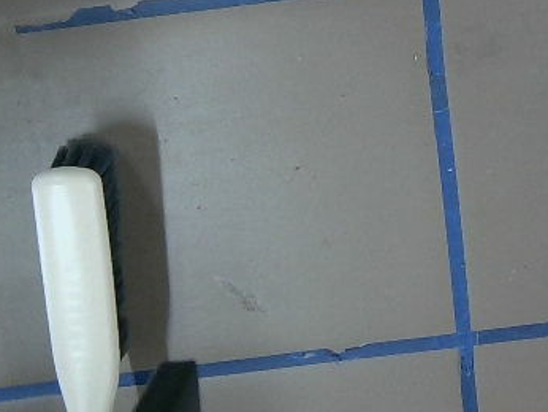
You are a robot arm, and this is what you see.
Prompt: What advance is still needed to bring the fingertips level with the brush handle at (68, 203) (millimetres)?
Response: 243

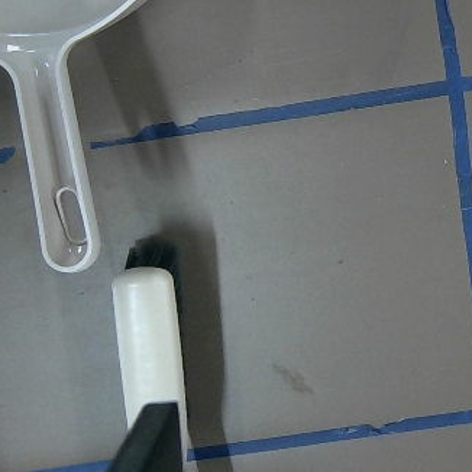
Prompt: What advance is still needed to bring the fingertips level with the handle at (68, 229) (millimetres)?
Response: 228

